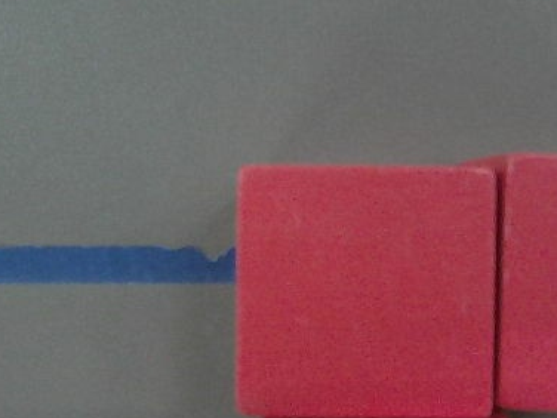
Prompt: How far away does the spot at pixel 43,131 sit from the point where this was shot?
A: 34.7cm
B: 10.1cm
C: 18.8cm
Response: C: 18.8cm

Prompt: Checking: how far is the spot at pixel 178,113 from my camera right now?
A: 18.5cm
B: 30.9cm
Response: A: 18.5cm

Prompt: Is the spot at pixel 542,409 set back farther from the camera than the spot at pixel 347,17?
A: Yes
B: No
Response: B: No

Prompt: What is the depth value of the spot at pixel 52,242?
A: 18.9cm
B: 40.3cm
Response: A: 18.9cm

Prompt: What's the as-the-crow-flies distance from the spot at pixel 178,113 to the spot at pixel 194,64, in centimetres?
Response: 1.4cm

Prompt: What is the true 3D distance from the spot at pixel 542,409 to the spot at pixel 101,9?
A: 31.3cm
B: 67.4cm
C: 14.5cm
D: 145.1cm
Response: C: 14.5cm

